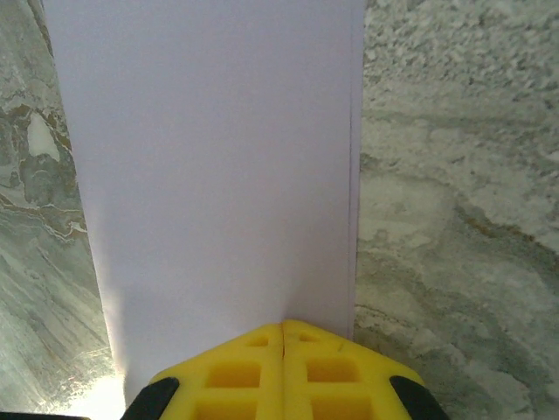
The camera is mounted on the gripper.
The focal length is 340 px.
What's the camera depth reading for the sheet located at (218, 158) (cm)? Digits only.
9.2
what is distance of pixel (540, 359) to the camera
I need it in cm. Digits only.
6.5
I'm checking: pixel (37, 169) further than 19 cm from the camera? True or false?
False.
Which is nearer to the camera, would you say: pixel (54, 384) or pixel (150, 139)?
pixel (150, 139)
